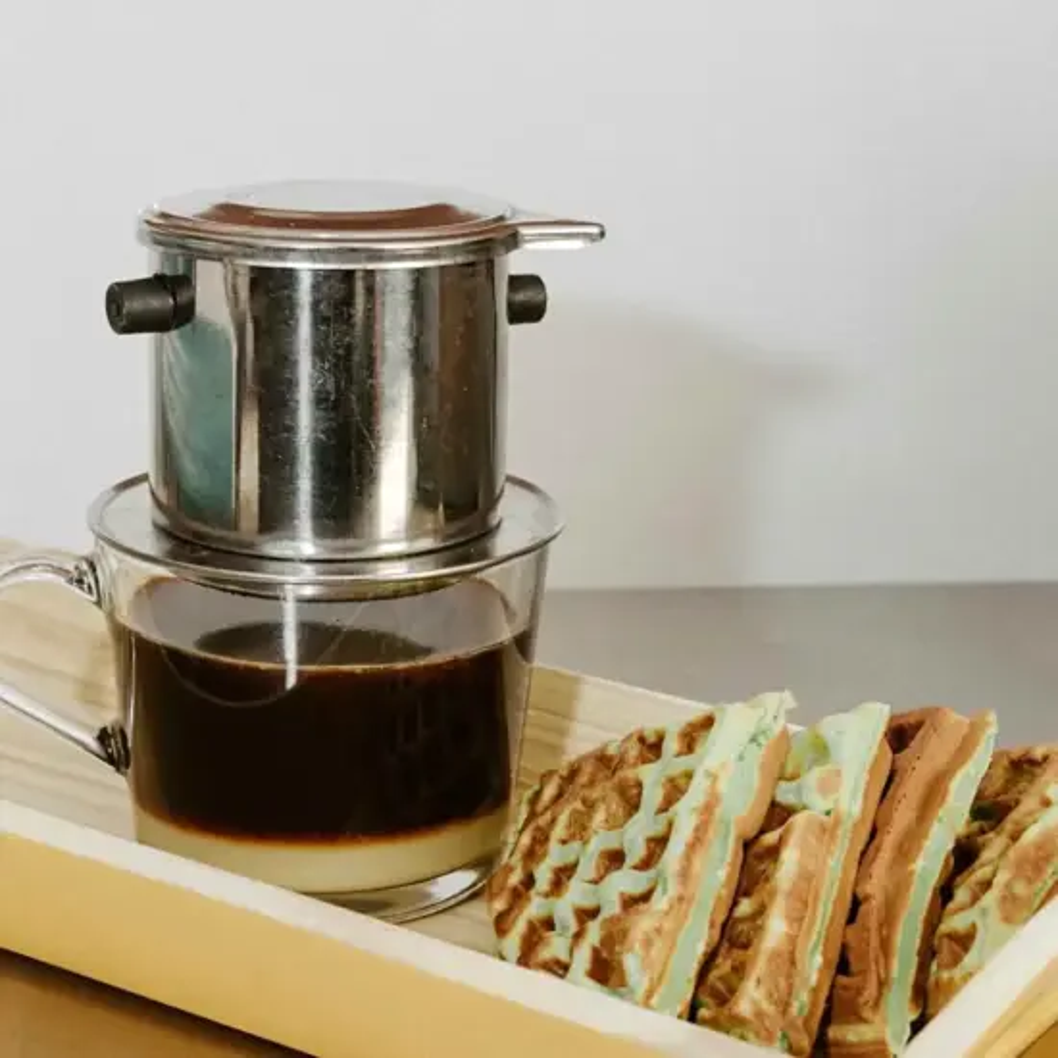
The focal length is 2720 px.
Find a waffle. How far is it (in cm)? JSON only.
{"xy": [637, 853], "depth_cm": 50.9}
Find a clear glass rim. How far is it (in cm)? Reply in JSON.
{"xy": [320, 576], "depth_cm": 51.3}
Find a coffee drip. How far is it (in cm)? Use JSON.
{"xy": [327, 539], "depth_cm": 51.6}
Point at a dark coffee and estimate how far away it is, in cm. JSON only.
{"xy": [322, 712], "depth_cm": 52.2}
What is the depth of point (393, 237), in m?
0.506
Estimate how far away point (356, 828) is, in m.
0.531
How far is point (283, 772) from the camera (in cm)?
52.7
